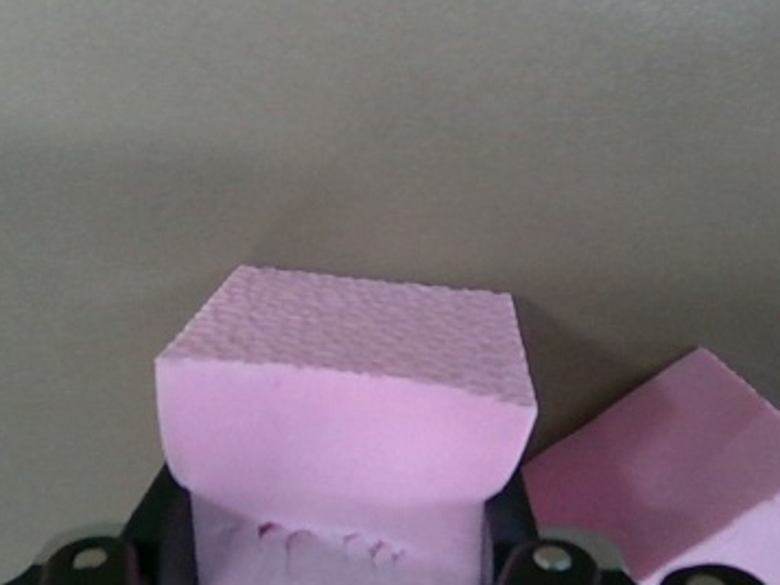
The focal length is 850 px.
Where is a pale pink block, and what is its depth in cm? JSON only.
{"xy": [348, 418], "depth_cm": 13.2}
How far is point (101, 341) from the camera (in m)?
0.190
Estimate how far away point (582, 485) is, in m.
0.171
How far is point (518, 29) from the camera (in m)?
0.182
